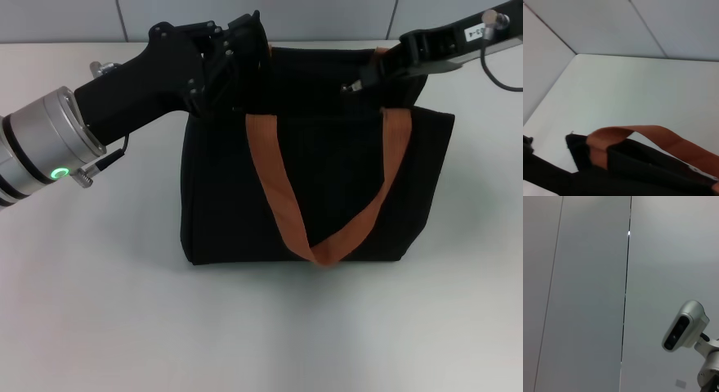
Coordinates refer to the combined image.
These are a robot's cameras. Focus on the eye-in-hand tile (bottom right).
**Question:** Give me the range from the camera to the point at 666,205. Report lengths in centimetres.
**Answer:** 91.1

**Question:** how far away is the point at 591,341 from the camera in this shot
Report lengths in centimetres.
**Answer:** 68.3

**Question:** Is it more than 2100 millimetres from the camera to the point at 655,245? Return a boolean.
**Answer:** false

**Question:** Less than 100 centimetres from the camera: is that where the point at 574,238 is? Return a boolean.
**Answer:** true

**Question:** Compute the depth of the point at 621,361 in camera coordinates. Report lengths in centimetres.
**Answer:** 82.6

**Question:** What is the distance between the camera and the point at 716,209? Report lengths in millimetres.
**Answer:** 835

